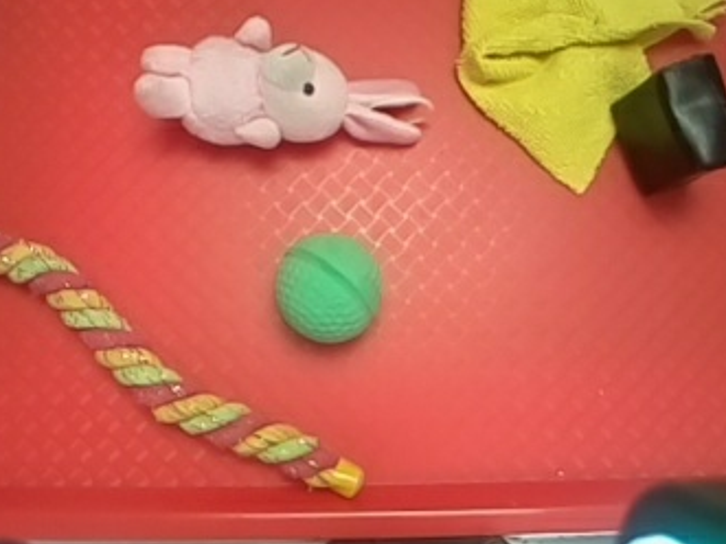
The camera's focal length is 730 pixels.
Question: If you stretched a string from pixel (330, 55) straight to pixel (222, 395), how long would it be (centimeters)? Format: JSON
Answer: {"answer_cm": 14.8}

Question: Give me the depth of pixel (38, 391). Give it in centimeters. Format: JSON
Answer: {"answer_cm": 28.3}

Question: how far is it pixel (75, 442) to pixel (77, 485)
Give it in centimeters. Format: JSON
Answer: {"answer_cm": 1.7}

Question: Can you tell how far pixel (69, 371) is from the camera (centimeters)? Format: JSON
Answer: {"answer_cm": 28.4}

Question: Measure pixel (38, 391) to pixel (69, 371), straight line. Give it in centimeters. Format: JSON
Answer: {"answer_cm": 1.5}

